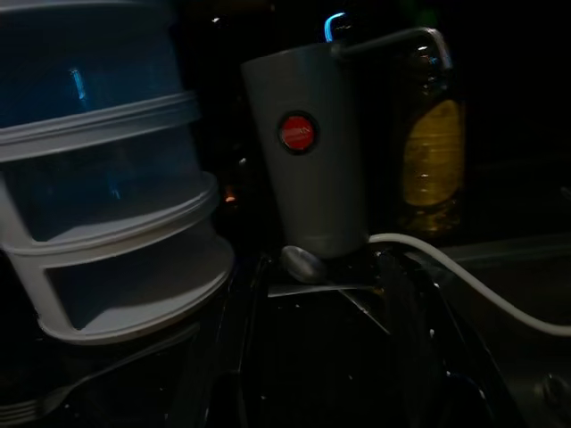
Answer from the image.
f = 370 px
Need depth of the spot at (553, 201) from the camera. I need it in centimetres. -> 49 centimetres.
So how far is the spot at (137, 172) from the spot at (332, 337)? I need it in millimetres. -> 310 millimetres.
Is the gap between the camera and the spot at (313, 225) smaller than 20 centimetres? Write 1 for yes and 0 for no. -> 0
